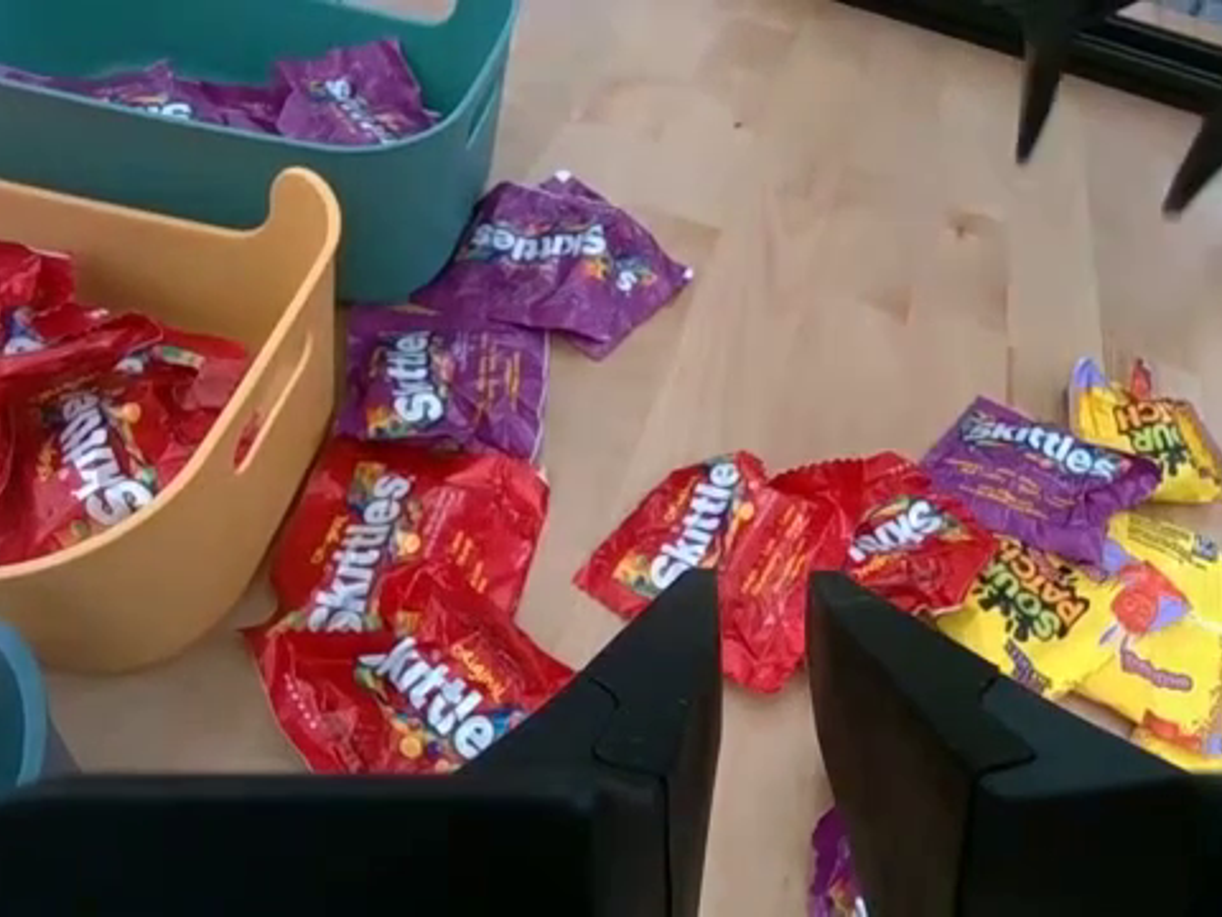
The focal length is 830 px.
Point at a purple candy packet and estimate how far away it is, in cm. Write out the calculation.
Position in the image: (1039, 482)
Edge pixels: (935, 444), (1113, 511)
Span in pixels = √((1113 - 935)² + (511 - 444)²) = 190 px
Real span ≈ 6.8 cm
Depth = focal length · real span / span in pixels = 830 · 6.8 / 190 = 29.7 cm
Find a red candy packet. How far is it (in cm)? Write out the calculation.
Position in the image: (406, 510)
Edge pixels: (284, 530), (530, 555)
Span in pixels = √((530 - 284)² + (555 - 530)²) = 247 px
Real span ≈ 7.2 cm
Depth = focal length · real span / span in pixels = 830 · 7.2 / 247 = 24.2 cm
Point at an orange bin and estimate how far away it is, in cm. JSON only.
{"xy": [118, 599], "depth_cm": 18.0}
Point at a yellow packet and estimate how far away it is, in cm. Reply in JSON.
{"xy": [1146, 424], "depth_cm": 32.4}
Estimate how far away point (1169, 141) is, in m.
0.526
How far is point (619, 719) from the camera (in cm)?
6.5
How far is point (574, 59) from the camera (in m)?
0.451
